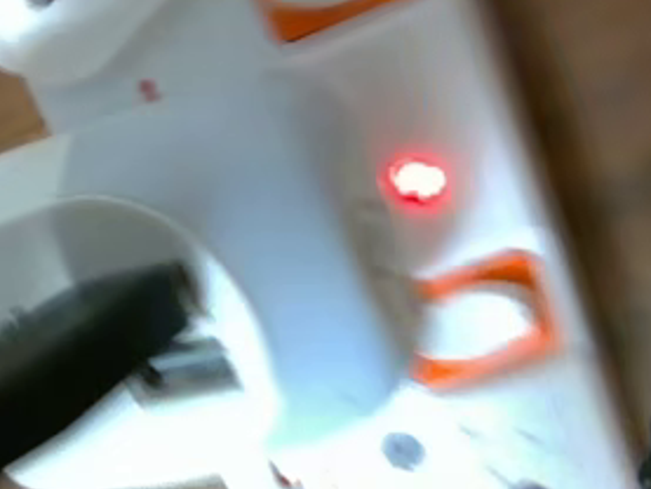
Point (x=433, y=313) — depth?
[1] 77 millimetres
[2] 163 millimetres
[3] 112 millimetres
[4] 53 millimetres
3
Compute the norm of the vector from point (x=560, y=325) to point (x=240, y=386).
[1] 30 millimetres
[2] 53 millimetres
2
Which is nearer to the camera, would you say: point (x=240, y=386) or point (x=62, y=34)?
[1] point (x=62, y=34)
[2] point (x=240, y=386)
2
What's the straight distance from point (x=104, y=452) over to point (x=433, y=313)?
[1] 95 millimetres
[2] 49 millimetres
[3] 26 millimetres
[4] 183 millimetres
2
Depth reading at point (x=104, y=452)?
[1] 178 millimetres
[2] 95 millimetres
2
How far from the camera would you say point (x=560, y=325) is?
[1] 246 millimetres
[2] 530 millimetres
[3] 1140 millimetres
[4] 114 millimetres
4
